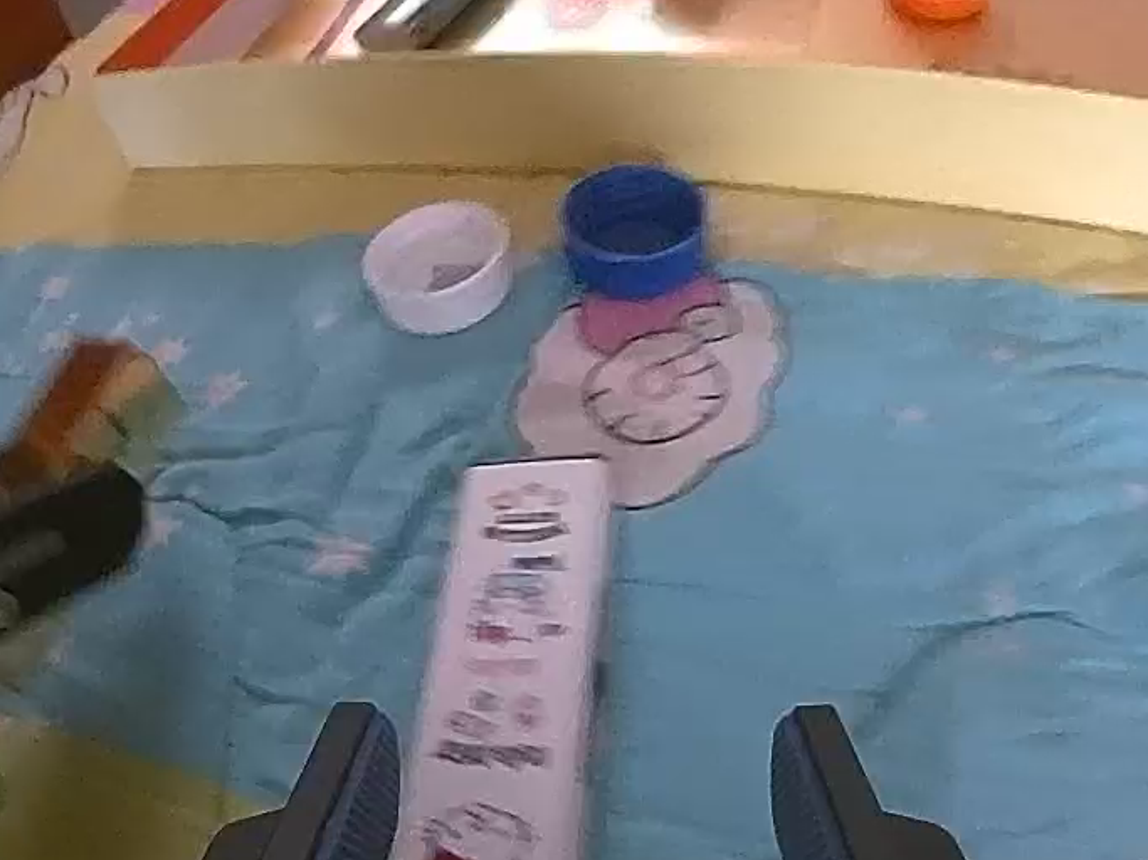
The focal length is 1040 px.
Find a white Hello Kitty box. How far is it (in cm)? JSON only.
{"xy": [505, 718], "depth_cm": 14.3}
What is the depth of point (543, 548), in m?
0.161
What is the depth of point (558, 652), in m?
0.149
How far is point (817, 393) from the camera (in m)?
0.184
